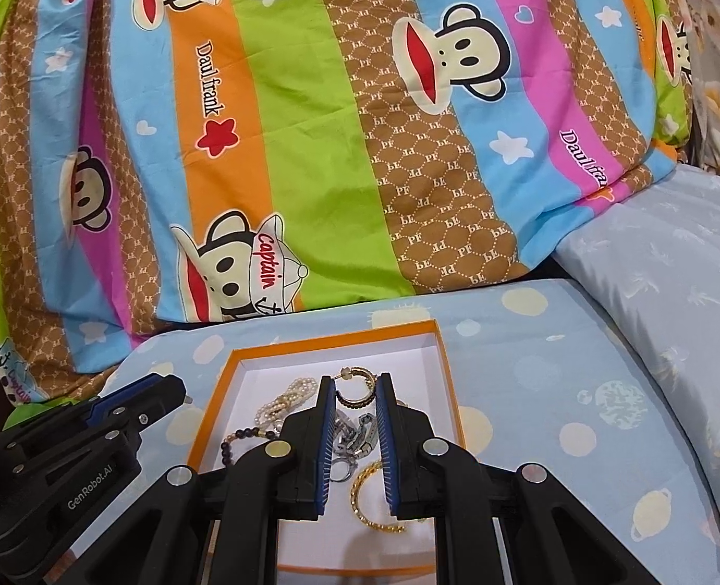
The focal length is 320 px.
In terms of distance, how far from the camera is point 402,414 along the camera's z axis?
0.091 meters

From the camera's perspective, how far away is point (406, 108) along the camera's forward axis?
0.414 meters

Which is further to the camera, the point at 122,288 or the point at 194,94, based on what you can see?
the point at 122,288

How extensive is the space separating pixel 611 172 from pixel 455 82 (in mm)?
278

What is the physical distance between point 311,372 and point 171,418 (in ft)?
0.547

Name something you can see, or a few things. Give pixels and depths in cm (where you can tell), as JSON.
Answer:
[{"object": "hoop earring", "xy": [355, 392]}, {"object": "box", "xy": [214, 407], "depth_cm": 25.8}, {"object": "pale blue pillow", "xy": [693, 295]}, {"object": "silver watch", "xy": [352, 434], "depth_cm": 22.8}]

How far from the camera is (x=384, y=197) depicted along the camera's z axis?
41.0cm

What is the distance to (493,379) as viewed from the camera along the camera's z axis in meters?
0.247

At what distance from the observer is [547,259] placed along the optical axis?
13.78 inches

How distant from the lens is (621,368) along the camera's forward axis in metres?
0.208

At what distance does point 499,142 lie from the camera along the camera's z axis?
0.399 meters

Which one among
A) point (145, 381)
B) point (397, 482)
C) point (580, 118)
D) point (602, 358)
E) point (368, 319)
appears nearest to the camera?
point (397, 482)

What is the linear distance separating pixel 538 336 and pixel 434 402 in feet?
0.405

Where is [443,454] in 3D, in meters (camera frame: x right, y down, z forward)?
(0.021, 0.040, 0.070)

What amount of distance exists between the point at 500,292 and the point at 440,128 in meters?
0.251

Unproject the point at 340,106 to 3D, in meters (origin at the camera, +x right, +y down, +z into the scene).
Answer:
(-0.027, -0.271, 0.414)

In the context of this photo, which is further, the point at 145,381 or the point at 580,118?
the point at 580,118

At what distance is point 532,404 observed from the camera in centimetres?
21.6
